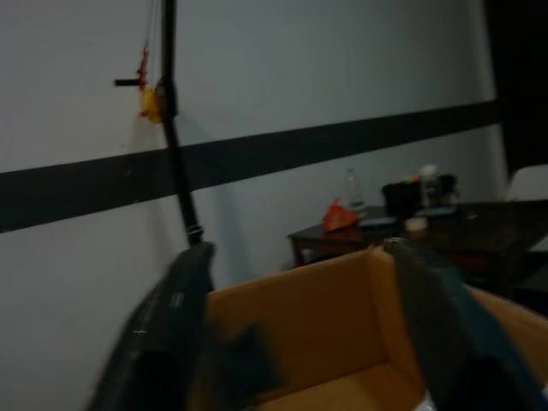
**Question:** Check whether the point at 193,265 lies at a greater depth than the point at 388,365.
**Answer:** nope

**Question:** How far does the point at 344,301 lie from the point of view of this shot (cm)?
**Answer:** The photo places the point at 344,301 at a depth of 83.7 centimetres.

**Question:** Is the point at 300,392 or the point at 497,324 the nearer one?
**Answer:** Comparing how far the point at 300,392 and the point at 497,324 are from the camera, the nearer is the point at 497,324.

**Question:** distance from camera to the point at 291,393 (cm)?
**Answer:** From the lens, the point at 291,393 is about 80.1 centimetres away.

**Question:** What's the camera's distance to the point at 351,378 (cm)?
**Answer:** Along the camera's viewing axis, the point at 351,378 is 79.7 centimetres out.

